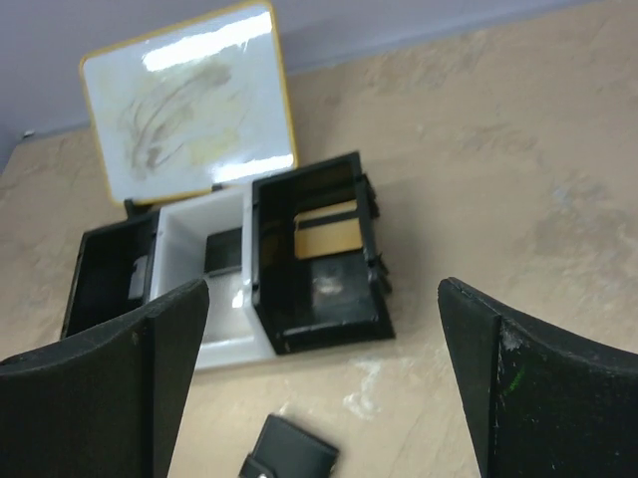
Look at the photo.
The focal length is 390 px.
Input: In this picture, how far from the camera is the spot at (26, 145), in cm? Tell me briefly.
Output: In camera coordinates, the spot at (26, 145) has a depth of 78.3 centimeters.
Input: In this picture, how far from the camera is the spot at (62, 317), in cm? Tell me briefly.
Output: In camera coordinates, the spot at (62, 317) has a depth of 55.6 centimeters.
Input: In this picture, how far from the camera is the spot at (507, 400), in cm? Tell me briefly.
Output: In camera coordinates, the spot at (507, 400) has a depth of 9.4 centimeters.
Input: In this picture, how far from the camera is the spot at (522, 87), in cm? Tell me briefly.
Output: In camera coordinates, the spot at (522, 87) has a depth of 44.6 centimeters.
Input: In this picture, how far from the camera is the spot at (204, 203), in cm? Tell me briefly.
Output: In camera coordinates, the spot at (204, 203) has a depth of 44.1 centimeters.
